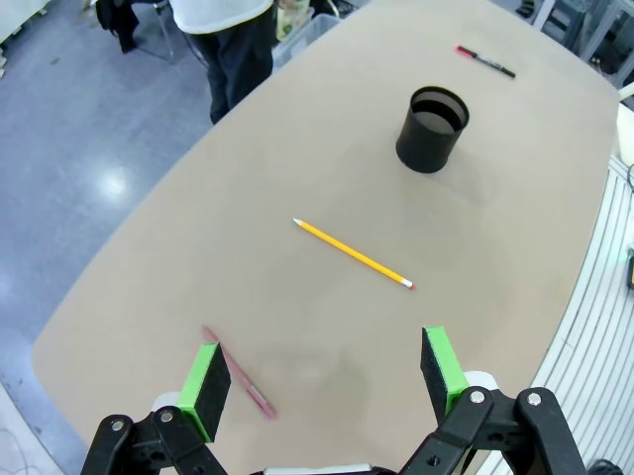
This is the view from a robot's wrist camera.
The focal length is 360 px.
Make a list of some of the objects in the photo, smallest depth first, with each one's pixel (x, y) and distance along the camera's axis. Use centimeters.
1. pink pen: [265, 407]; 40.4 cm
2. yellow pencil: [309, 228]; 48.2 cm
3. black cylindrical cup: [436, 117]; 48.2 cm
4. clear plastic bin: [294, 45]; 170.7 cm

